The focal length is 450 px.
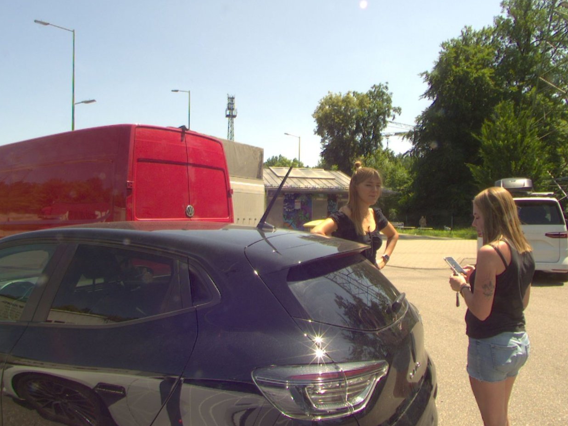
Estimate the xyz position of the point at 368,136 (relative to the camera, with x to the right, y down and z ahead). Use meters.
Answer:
(11.66, -10.19, 63.10)

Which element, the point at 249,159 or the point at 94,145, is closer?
the point at 94,145

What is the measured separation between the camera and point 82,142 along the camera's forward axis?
5350mm

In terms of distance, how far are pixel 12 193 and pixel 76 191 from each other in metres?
1.65

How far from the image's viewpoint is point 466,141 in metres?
52.8

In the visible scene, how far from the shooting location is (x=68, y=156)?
5466mm

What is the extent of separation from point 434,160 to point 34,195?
49.8 m

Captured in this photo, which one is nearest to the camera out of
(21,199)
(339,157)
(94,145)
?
(94,145)

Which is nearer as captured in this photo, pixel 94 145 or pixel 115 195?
pixel 115 195

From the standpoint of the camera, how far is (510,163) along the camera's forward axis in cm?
3179

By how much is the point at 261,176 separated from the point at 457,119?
4933cm

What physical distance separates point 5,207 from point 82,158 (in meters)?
1.91

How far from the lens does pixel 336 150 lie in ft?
218

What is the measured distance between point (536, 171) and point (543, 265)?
34.8 m

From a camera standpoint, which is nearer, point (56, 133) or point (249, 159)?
point (56, 133)

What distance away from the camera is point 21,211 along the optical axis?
6014 mm

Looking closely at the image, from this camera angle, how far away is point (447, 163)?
162 ft

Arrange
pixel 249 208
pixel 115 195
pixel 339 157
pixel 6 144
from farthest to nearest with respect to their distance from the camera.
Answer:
1. pixel 339 157
2. pixel 249 208
3. pixel 6 144
4. pixel 115 195

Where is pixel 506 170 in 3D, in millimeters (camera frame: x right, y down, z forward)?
(15368, -2830, 31891)

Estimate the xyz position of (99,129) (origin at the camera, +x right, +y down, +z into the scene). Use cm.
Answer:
(-217, -95, 520)

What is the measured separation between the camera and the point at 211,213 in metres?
5.82

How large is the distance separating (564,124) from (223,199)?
54931 mm

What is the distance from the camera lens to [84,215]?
203 inches
